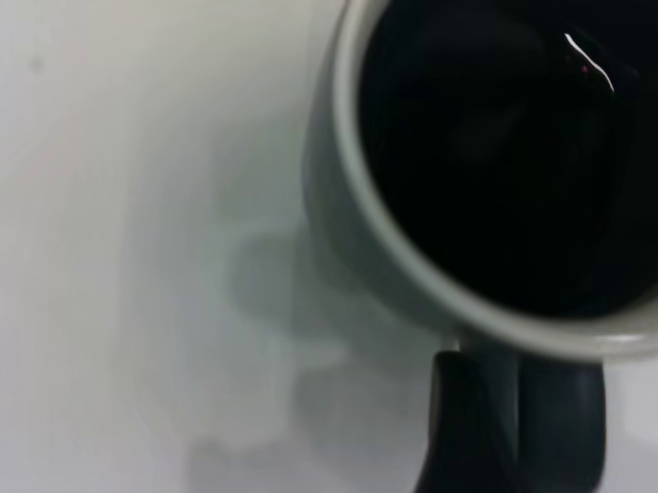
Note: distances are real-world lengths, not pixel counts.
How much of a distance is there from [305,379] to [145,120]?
0.323ft

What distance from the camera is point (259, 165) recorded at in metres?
0.203

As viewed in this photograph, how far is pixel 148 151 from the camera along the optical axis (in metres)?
0.205

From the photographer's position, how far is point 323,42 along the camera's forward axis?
204mm

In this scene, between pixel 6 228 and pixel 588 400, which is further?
pixel 6 228

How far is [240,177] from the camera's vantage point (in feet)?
0.668

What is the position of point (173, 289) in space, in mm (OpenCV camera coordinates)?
(-52, 11, 202)

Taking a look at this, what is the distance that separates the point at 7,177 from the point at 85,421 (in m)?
0.083

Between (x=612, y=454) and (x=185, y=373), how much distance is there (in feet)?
0.447

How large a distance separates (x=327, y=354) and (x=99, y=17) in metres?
0.132

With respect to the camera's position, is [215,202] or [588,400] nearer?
[588,400]

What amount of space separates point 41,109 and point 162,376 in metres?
0.095

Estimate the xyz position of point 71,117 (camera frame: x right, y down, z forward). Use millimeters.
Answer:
(-86, -44, 206)

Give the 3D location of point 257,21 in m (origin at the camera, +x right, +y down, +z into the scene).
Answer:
(-0.025, -0.075, 0.204)

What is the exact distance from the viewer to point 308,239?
0.203 meters

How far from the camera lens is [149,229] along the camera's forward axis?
20.3 centimetres

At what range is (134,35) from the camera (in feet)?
0.674

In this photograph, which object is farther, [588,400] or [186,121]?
[186,121]

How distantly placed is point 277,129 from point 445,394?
0.400 feet

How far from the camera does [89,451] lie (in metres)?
0.203

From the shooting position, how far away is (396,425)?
0.656 feet
